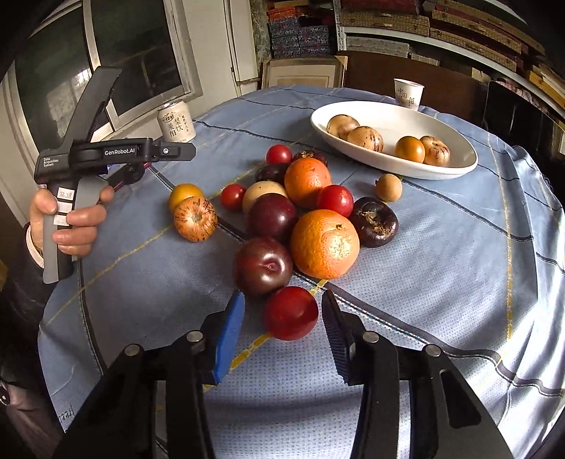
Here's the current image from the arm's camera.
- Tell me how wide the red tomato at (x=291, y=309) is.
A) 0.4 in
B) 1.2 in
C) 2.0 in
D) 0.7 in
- B
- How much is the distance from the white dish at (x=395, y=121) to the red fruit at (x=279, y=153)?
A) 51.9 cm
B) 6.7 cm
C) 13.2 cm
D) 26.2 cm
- D
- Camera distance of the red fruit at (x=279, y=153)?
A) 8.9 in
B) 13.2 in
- A
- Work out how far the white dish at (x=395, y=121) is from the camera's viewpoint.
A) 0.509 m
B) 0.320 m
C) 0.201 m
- B
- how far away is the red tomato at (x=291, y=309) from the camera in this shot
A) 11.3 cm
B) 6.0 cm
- A
